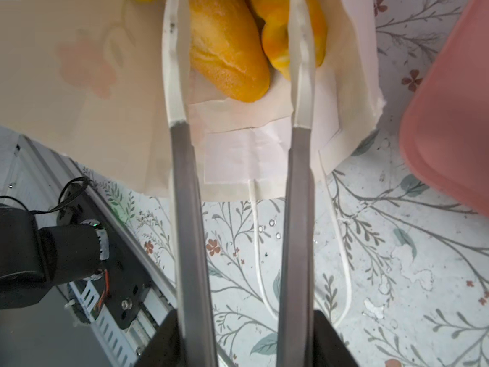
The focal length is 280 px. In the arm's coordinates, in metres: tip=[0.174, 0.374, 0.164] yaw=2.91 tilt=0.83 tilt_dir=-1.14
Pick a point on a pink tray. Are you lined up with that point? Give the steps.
Pink tray: at (486, 144)
Where the gripper would land if it went straight down: (244, 326)
Offset right in the image: about 0.087 m
Offset up in the image: about 0.074 m
Image right, in the arm's axes = (cos(yaw), sin(yaw)) = (cos(2.91), sin(2.91)) = (-0.973, 0.230)
Image up, in the arm's axes = (-sin(yaw), cos(yaw)) = (-0.230, -0.973)
Move = offset right * image right + offset up * image up = 0.087 * (-0.973, 0.230) + 0.074 * (-0.230, -0.973) = (-0.102, -0.052) m
New position = tip + move = (0.174, 0.374) + (-0.102, -0.052) = (0.072, 0.322) m
Length of the move = sqrt((-0.102)^2 + (-0.052)^2) = 0.114 m
Lined up (within 0.02 m)? 0.114 >= 0.02, so no
